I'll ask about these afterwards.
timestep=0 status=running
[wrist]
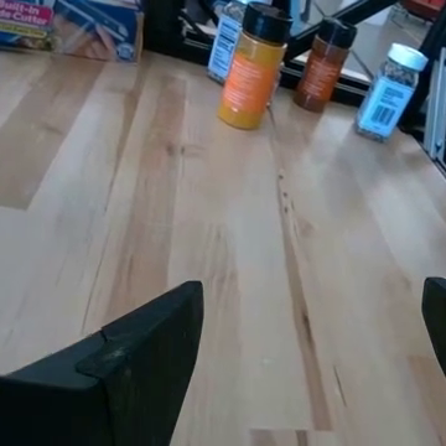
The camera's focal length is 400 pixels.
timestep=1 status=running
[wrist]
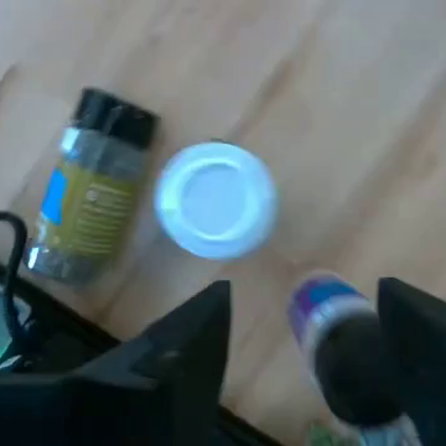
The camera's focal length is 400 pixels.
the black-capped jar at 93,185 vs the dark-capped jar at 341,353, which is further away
the black-capped jar
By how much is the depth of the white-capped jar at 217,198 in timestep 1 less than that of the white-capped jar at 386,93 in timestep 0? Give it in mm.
314 mm
